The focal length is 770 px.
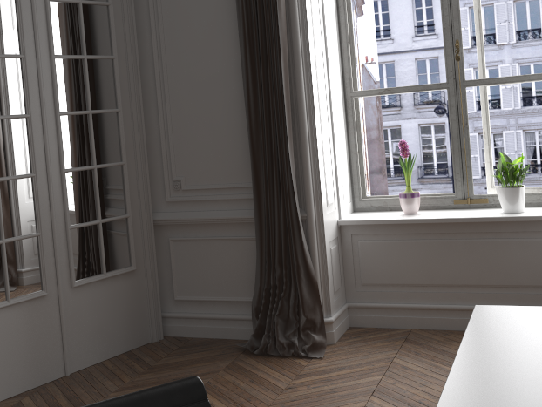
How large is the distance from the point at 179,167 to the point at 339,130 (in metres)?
1.07

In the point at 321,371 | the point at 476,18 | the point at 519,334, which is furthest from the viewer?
the point at 476,18

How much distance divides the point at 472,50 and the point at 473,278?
11.7 ft

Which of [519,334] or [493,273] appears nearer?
[519,334]

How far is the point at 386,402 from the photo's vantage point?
12.4 feet

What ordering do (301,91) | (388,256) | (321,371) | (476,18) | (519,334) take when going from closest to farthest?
(519,334)
(321,371)
(301,91)
(388,256)
(476,18)

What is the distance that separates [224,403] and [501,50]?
16.7 feet

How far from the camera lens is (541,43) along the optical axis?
744 cm

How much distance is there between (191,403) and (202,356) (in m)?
3.30

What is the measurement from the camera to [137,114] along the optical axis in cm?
484

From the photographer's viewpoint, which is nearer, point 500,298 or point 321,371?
point 321,371

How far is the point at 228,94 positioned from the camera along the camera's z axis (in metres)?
4.78

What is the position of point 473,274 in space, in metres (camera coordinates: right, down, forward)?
(1.20, 0.42, 4.78)

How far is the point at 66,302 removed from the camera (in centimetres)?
443

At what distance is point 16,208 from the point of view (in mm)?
4135

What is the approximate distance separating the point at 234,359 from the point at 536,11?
15.7 feet

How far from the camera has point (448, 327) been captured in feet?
15.9

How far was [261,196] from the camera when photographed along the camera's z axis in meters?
4.67

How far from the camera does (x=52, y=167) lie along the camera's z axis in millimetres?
4330

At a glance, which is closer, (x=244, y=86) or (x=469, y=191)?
(x=244, y=86)

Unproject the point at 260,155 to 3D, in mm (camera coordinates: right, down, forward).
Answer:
(-67, -290, 4651)

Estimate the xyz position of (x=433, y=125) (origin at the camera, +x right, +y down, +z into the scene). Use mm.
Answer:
(1621, -791, 7851)

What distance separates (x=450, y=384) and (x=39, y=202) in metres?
2.99
